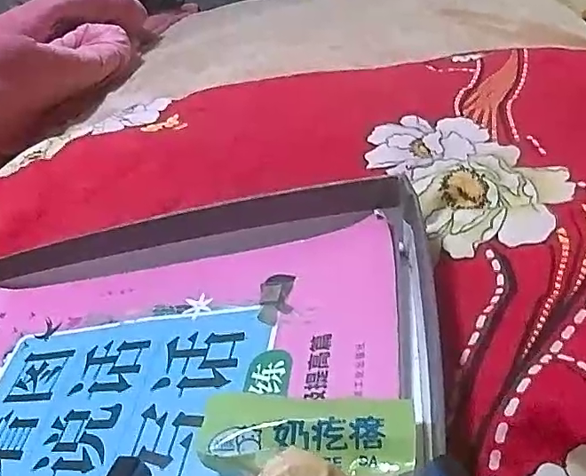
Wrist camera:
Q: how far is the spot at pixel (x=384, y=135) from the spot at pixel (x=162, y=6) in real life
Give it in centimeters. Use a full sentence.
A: A string stretched from the spot at pixel (x=162, y=6) to the spot at pixel (x=384, y=135) would measure 171.3 centimeters.
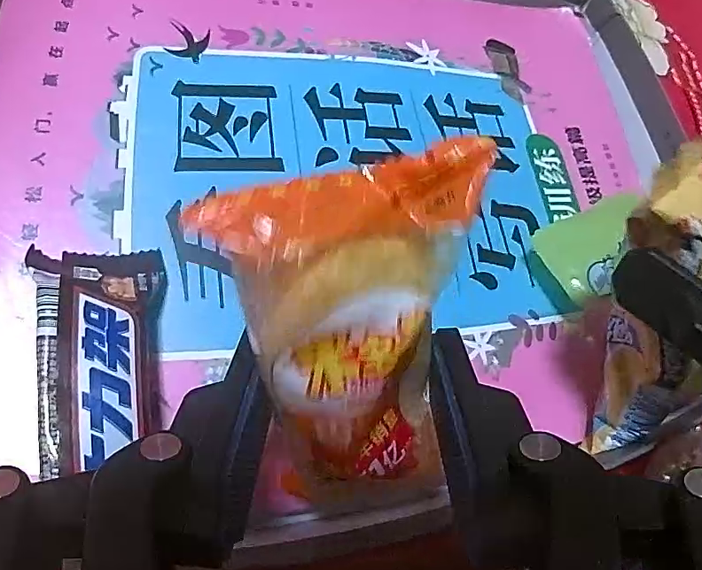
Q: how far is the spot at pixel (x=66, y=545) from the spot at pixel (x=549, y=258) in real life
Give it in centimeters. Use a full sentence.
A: A string stretched from the spot at pixel (x=549, y=258) to the spot at pixel (x=66, y=545) would measure 17.8 centimeters.
